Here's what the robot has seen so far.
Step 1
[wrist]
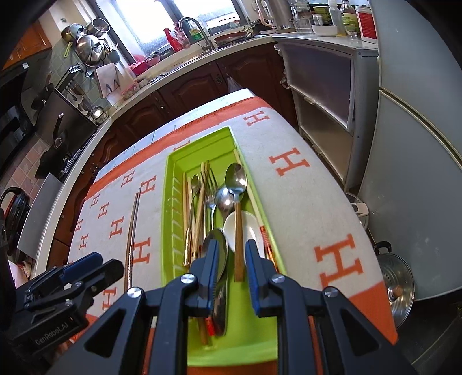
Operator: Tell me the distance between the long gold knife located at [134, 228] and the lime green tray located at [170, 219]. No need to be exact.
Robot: 13 centimetres.
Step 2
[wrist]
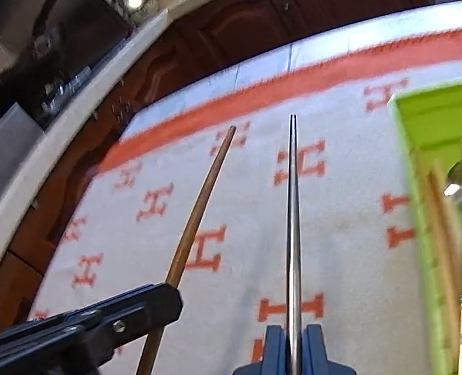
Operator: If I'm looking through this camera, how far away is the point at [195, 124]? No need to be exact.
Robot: 48 centimetres.
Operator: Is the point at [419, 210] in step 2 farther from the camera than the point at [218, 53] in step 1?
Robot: No.
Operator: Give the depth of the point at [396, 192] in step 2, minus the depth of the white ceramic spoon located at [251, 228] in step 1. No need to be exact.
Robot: 3 centimetres.
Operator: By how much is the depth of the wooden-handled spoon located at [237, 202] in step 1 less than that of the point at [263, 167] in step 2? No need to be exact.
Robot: 12 centimetres.
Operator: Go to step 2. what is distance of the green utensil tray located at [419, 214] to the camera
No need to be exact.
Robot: 15 centimetres.
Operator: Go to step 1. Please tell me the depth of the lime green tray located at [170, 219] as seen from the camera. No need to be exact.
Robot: 21 centimetres.
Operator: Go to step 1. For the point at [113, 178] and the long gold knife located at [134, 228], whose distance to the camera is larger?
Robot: The point at [113, 178].
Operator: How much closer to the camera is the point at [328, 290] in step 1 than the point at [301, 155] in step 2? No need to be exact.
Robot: 24 centimetres.
